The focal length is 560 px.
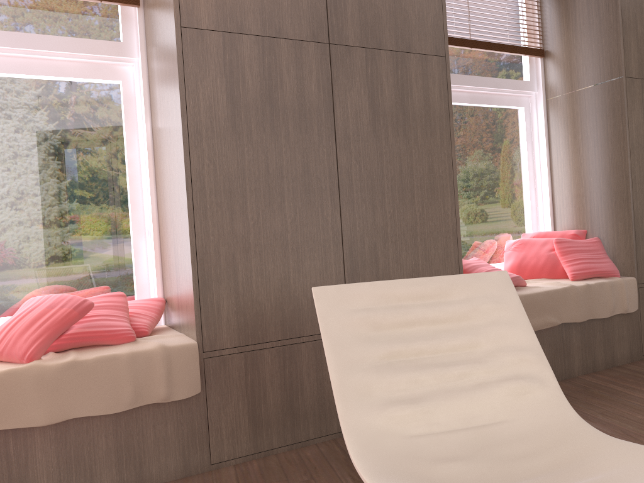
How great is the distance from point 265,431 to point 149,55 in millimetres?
1841

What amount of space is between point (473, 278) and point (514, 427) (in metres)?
0.49

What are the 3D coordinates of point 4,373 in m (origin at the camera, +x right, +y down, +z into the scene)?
(-1.10, 0.46, 1.92)

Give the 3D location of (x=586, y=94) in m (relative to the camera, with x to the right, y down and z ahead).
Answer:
(1.78, -0.99, 3.76)

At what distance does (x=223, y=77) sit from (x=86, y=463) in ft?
5.22

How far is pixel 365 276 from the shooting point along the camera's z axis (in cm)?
262

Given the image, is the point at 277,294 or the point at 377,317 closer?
the point at 377,317

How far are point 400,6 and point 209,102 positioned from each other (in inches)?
44.5

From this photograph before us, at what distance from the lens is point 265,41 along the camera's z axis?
7.91 ft

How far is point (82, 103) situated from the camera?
2.74m

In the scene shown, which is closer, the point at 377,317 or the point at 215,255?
the point at 377,317

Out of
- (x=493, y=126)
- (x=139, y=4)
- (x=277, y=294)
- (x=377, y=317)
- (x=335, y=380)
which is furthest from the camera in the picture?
(x=493, y=126)

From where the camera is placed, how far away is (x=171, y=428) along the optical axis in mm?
2194

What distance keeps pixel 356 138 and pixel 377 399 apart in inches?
54.5

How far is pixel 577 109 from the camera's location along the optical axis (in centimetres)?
383

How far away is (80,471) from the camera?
2042 millimetres

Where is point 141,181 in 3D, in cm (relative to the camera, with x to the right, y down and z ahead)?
(-92, -31, 284)

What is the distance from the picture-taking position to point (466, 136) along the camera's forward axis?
3.86 metres

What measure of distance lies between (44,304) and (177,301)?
539mm

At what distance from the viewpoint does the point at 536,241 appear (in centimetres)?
380

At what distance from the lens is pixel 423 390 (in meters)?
1.65

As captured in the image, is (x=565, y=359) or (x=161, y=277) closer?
(x=161, y=277)

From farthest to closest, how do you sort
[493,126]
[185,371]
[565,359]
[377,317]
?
[493,126] → [565,359] → [185,371] → [377,317]
